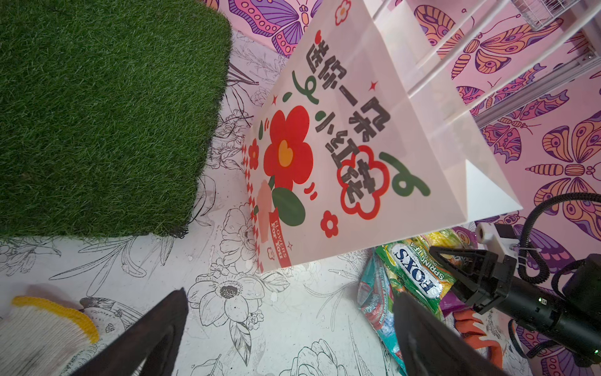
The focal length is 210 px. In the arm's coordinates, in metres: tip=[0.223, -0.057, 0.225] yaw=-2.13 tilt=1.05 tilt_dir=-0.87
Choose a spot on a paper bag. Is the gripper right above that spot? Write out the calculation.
Paper bag: at (364, 173)
Going straight down, the gripper lands at: (209, 306)
Error right in the image ≈ 0.060 m
Error up in the image ≈ 0.079 m
Image right, in the arm's axes = (cos(yaw), sin(yaw)) = (cos(-2.13), sin(-2.13)) = (-0.531, -0.848)
Image up, in the arm's axes = (-sin(yaw), cos(yaw)) = (0.848, -0.531)
Move = error right × image right + error up × image up = 0.060 × (-0.531, -0.848) + 0.079 × (0.848, -0.531) = (0.035, -0.093) m
Goal = tip + move = (0.223, -0.057) + (0.035, -0.093) = (0.258, -0.150) m
Length of the move = √(0.035² + (-0.093)²) = 0.099 m
Lined up (within 0.02 m)? 0.099 ≥ 0.02, so no
